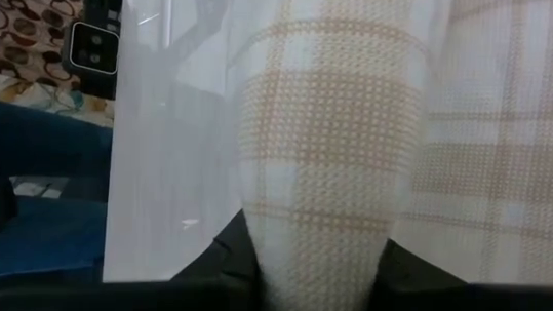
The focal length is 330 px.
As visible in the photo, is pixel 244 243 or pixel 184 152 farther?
pixel 184 152

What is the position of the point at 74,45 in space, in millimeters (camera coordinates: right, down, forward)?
(-193, -105, 307)

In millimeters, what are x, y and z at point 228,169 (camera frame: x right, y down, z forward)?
(-31, 9, 215)

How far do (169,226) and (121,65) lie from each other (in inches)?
6.89

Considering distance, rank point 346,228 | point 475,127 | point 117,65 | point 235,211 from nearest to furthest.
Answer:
point 346,228
point 475,127
point 235,211
point 117,65

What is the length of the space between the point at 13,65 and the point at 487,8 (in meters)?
2.058

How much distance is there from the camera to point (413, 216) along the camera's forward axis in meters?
0.137

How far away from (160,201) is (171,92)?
0.290 ft

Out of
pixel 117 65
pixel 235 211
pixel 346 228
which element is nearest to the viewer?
pixel 346 228

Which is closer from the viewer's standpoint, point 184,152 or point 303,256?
point 303,256

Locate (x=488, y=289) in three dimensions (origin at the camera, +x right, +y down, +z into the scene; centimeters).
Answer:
(2.3, 1.5, 3.7)

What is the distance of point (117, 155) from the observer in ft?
1.043

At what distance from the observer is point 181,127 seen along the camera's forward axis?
0.828ft

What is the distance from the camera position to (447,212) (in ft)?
0.426

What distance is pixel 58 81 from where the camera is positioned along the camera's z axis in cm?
173.2

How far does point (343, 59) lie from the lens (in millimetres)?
72

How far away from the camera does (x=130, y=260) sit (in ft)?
0.947

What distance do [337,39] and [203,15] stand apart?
0.200 meters

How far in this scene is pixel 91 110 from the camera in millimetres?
1809

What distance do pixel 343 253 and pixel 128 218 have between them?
27.3cm

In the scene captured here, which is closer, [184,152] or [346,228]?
[346,228]

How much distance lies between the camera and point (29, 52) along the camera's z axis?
165.9 centimetres

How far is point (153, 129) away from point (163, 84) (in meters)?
0.039
